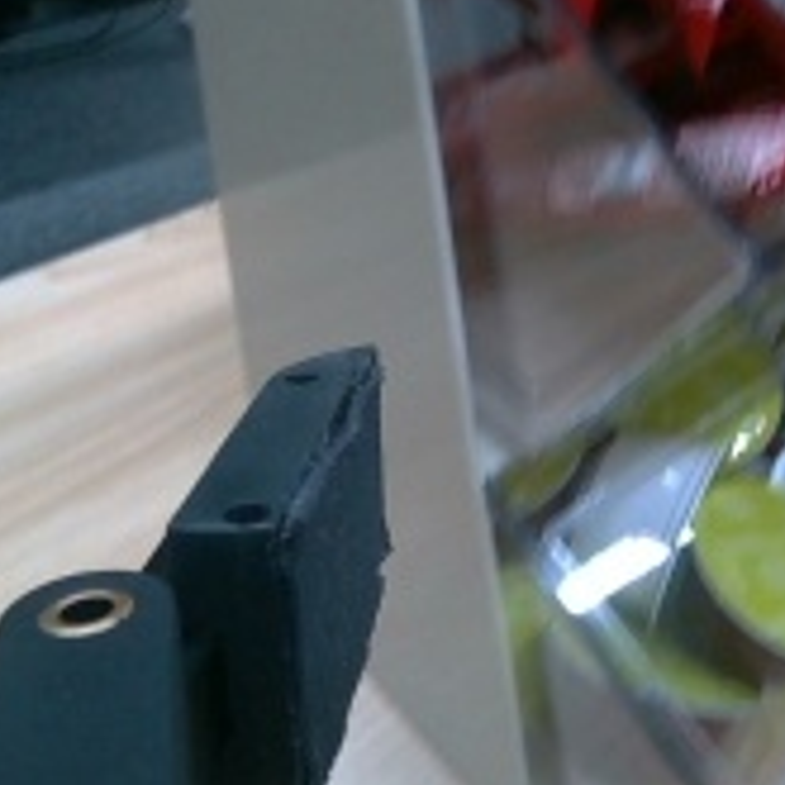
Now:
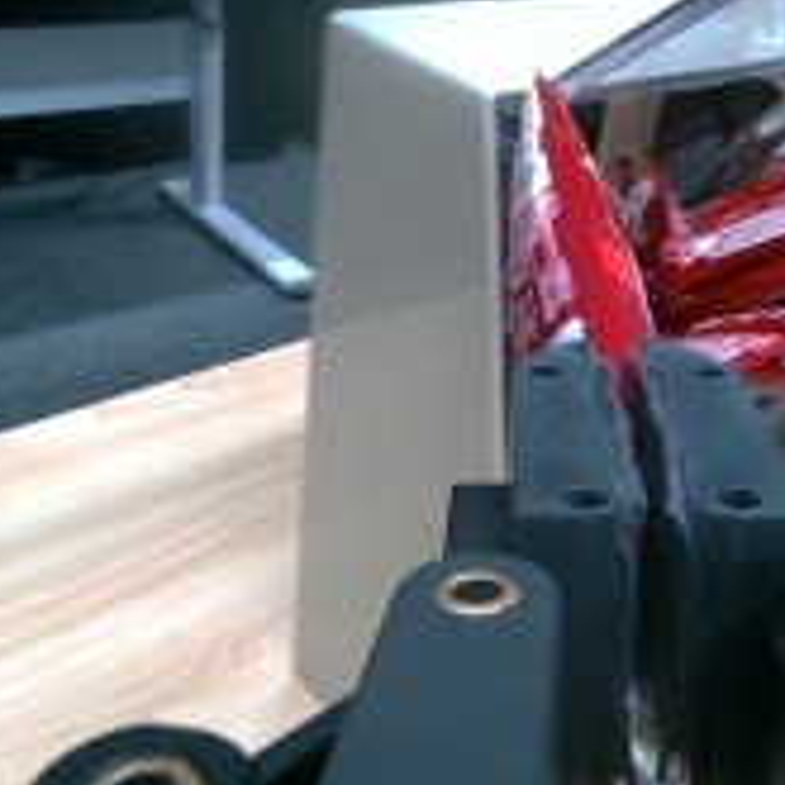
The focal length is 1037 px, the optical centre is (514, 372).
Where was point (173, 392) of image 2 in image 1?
[138, 245]
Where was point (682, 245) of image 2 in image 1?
out of view
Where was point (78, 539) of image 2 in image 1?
[22, 428]
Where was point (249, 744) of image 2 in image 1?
hidden
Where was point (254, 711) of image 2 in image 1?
hidden
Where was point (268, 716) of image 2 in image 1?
hidden
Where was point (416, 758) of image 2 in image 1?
on the gripper
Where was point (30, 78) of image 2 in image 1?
out of view
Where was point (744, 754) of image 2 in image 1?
on the gripper
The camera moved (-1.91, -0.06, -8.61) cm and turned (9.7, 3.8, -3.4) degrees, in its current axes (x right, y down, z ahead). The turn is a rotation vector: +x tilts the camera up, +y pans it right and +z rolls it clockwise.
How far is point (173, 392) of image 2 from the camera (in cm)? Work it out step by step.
Same point in image 1: (138, 245)
Lens distortion: small
Without the rotation = (138, 245) rotated by (-9.7, -3.8, 3.4) degrees = (65, 396)
Disparity in x = 65 - 173 = -108 px
Pixels from centre = 65 - 514 = -449 px
Depth = (focal length * move right - pixels from centre * move ahead) / disparity = (1037 * (-1.91) - (-449) * (-8.61)) / (-108) = (-1980.67 - 3865.89) / (-108) = -5846.56 / (-108) = 54.1 cm
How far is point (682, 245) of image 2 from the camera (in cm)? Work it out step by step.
Same point in image 1: out of view, so can't triangulate
Depth ≈ 24.3 cm
